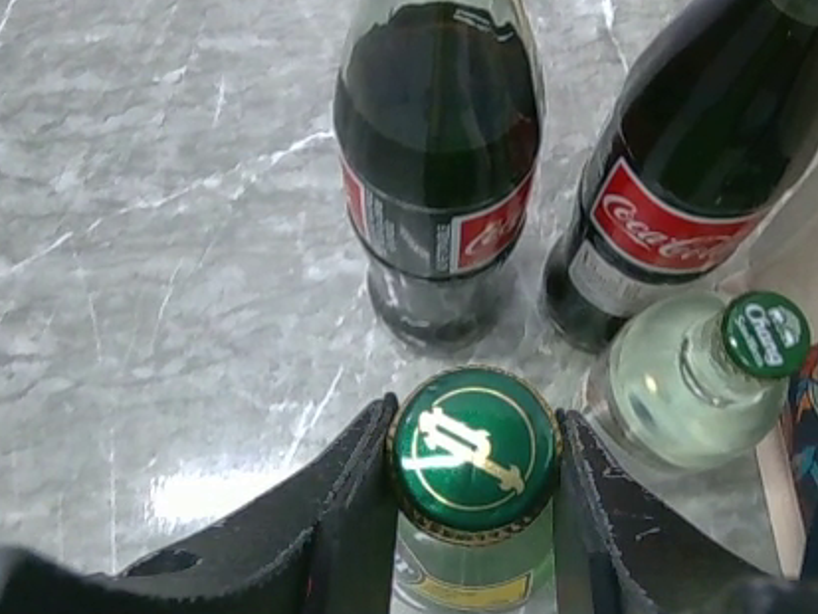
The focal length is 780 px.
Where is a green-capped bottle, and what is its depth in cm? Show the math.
Pixel: (686, 391)
Edge pixels: (640, 315), (761, 437)
Apparent size = sqrt((761 - 640)**2 + (437 - 315)**2) = 172 px
True size ~ 6.0 cm
Distance = focal length * true size / apparent size = 780 * 6.0 / 172 = 27.2 cm
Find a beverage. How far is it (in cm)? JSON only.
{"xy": [440, 90], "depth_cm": 18.4}
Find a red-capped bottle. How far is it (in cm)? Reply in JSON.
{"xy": [729, 98], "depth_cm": 19.6}
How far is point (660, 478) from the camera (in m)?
0.38
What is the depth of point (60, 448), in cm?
35.6
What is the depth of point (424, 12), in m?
0.17
